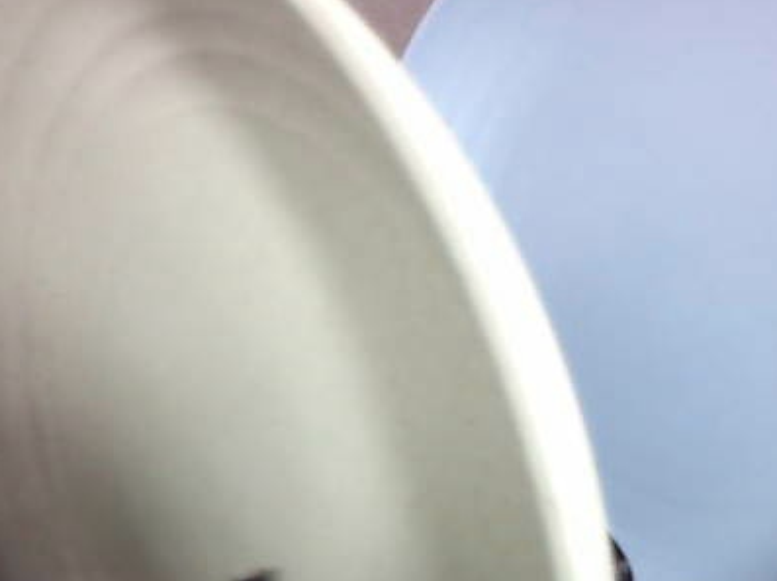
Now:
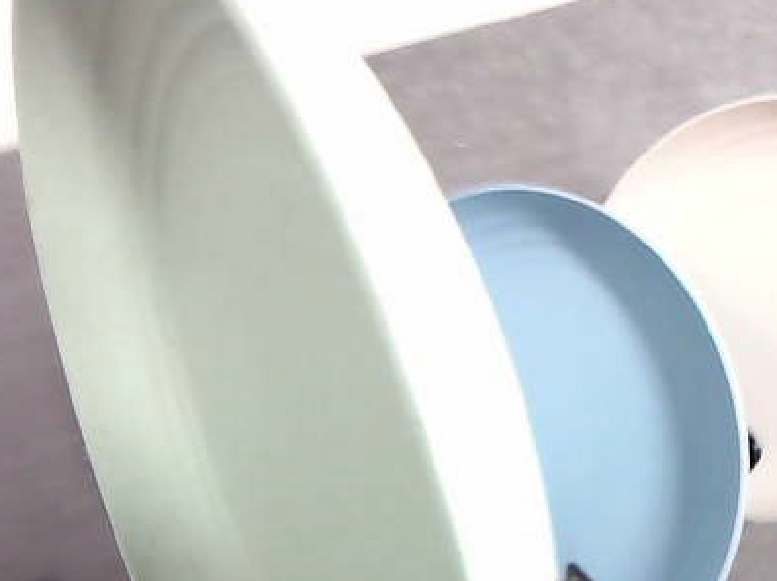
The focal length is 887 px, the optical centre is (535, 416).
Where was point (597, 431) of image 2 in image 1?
out of view
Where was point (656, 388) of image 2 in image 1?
out of view
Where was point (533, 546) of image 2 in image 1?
moved
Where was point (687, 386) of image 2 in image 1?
out of view
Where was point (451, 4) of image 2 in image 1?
out of view
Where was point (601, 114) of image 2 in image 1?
out of view
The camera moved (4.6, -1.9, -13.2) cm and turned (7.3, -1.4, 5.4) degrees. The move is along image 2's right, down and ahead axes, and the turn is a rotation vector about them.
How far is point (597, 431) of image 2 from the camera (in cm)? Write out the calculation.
Same point in image 1: out of view, so can't triangulate
Estimated depth ≈ 34.7 cm
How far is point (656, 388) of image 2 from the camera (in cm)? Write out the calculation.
Same point in image 1: out of view, so can't triangulate
Estimated depth ≈ 32.8 cm
